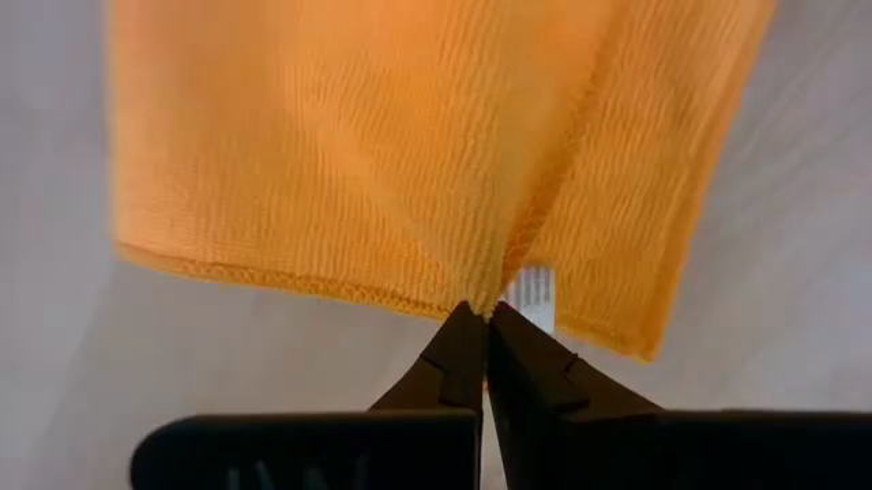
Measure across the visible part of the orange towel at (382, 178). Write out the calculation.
Real size ≈ 16.8 cm
Opposite edges: (115, 178), (707, 178)
Apparent size = 707 - 115 = 592 px
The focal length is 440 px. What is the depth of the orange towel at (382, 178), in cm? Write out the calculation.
Depth = focal length · real size / apparent size = 440 · 16.8 / 592 = 12.5 cm
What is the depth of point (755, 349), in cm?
13.6
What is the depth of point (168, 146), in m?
0.122
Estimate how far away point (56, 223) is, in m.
0.141
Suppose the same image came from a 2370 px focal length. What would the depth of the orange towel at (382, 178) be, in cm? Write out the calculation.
Depth = focal length · real size / apparent size = 2370 · 16.8 / 592 = 67.3 cm
